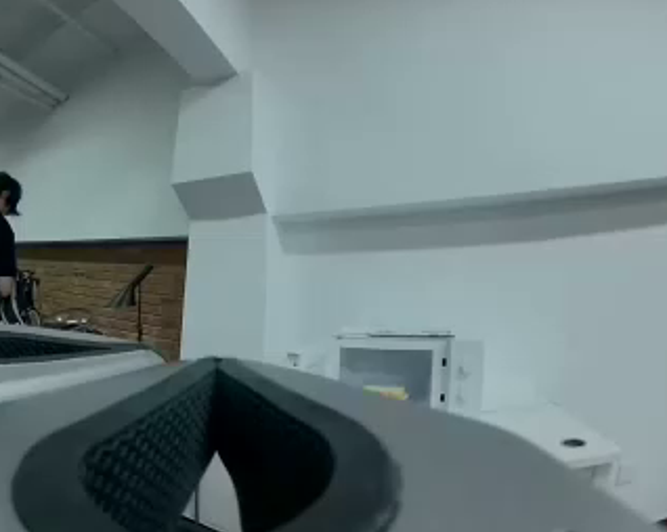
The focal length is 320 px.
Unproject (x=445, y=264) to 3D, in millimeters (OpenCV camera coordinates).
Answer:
(447, 2, 1313)

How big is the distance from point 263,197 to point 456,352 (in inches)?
34.50

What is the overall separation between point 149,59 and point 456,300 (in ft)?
7.933

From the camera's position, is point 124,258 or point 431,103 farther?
point 124,258

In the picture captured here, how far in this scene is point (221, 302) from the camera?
1288 mm

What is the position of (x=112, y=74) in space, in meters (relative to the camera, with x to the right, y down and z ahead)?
(-1.689, -1.530, 1.794)

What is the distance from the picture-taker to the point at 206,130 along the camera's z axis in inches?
48.51

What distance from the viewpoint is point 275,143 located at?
52.96 inches

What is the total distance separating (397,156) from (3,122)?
4.619 meters

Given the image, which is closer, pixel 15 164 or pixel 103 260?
pixel 103 260

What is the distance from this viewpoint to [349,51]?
1326 mm

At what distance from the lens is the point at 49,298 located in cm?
178.2

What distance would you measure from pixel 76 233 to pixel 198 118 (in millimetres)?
1260

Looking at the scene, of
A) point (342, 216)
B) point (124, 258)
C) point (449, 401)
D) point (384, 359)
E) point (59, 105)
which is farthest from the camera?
point (59, 105)

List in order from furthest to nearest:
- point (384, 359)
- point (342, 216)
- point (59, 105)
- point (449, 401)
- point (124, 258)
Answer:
1. point (59, 105)
2. point (124, 258)
3. point (342, 216)
4. point (384, 359)
5. point (449, 401)

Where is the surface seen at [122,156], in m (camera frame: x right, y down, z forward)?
(-1.323, -0.692, 1.628)

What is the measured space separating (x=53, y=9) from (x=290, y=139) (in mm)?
2222

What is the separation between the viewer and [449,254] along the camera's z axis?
1.314 meters

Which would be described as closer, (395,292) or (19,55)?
(395,292)

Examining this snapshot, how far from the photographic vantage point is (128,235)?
5.002 feet

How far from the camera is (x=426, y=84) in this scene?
1.237 m

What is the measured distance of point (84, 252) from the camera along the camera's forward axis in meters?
1.753

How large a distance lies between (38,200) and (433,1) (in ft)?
10.107
